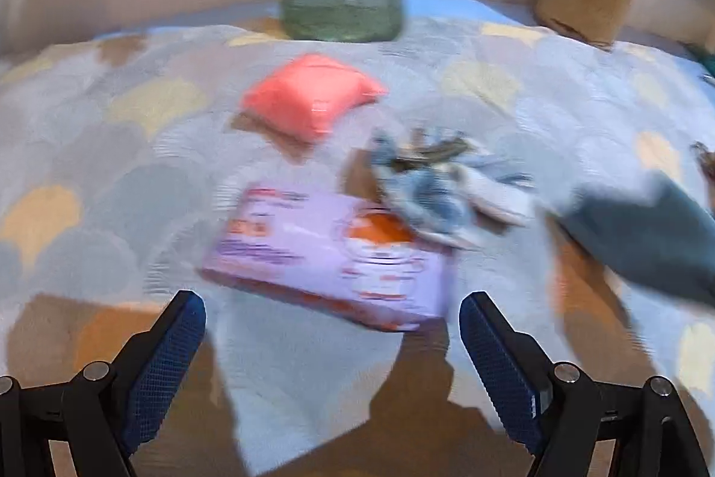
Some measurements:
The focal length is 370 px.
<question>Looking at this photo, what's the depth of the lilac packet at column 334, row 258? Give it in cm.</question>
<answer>11.7 cm</answer>
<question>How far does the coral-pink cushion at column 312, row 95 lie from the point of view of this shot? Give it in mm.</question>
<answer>155 mm</answer>
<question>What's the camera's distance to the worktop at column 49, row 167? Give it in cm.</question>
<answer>15.9 cm</answer>
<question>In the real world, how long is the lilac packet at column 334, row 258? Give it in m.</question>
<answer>0.080 m</answer>
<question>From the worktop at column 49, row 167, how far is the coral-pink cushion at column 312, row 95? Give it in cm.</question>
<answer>14.8 cm</answer>
